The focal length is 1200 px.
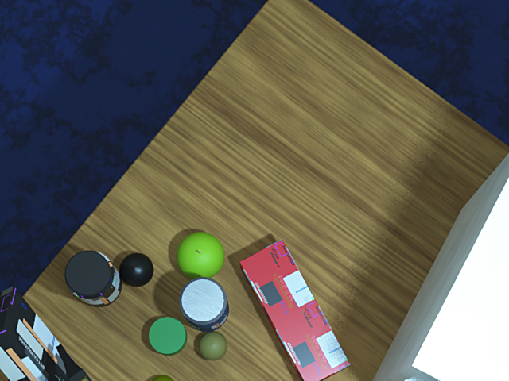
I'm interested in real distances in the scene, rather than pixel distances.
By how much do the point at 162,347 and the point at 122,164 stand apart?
33.54 inches

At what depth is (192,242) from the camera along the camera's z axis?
172.9 cm

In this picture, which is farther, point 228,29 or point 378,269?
point 228,29

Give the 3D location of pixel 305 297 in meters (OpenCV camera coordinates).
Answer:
(0.073, 0.152, 1.700)

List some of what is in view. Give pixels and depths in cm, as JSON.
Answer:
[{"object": "can", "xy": [204, 304], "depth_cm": 164.9}, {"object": "ball", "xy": [212, 345], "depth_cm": 171.6}]

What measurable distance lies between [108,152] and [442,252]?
1.008m

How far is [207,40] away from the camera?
257.0 cm

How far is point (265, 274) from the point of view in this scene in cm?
170.7

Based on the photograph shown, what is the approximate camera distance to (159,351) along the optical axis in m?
1.722

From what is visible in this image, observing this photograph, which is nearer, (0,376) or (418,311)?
(418,311)

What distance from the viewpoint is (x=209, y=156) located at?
5.966 ft

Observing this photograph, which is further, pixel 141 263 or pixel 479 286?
pixel 141 263

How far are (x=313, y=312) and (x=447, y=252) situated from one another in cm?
21.7

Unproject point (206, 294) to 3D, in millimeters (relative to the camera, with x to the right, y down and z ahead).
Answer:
(-66, 143, 1652)

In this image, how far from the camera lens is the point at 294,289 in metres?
1.702

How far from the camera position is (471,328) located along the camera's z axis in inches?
48.64

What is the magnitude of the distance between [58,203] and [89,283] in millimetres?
873

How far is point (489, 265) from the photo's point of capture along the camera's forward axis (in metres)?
1.249
